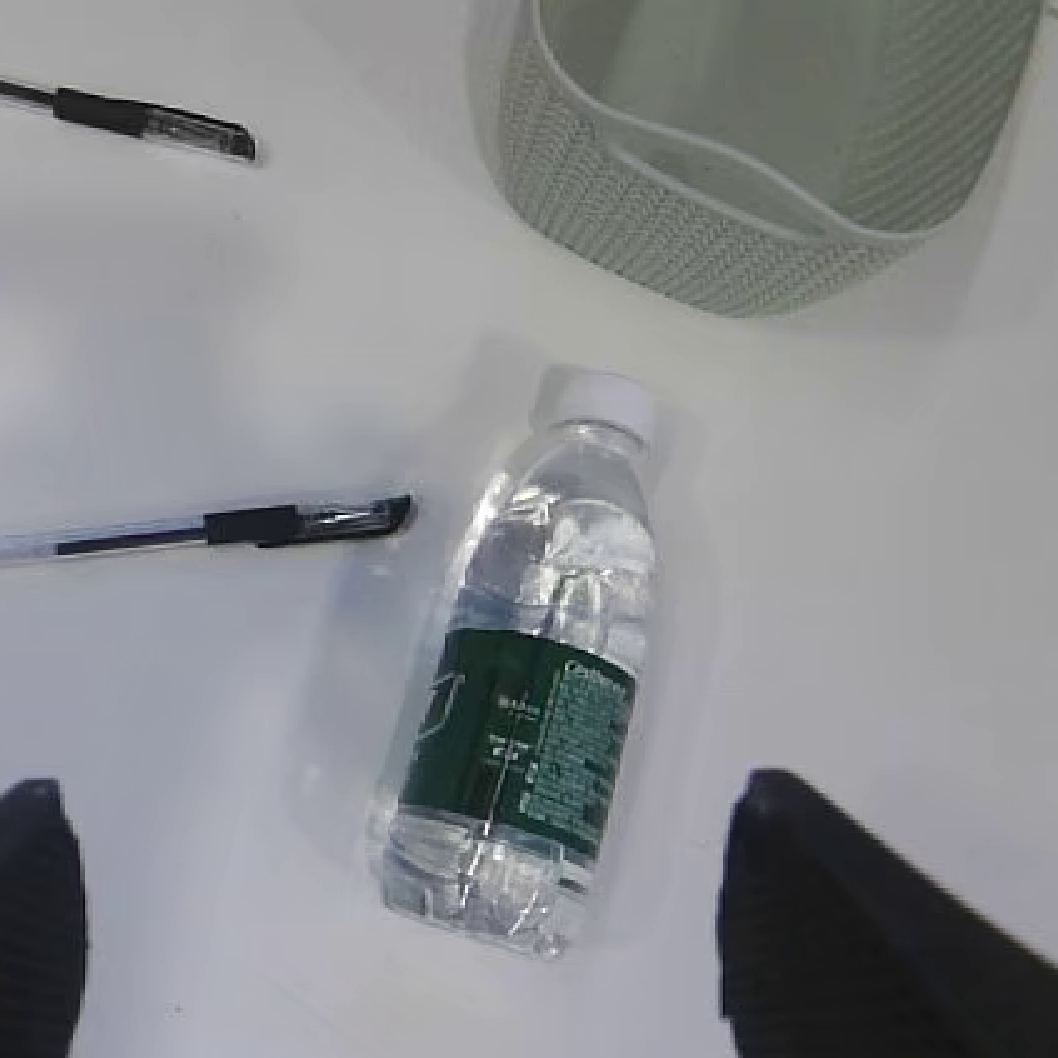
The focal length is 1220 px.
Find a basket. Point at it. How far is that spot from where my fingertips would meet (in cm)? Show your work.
Where the fingertips would meet: at (396, 809), depth ≈ 12.1 cm
Basket: at (836, 173), depth ≈ 47.3 cm
Forward = object depth − fingertip depth = 47.3 − 12.1 = 35.2 cm
Right of the fingertips ≈ 16.5 cm
Down from the fingertips ≈ -17.0 cm
Straight-line distance = √(forward² + right² + down²) = √(35.2² + 16.5² + (-17.0)²) = 42.4 cm
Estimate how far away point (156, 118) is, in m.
0.425
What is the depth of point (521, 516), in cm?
37.7
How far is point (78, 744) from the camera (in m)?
0.371
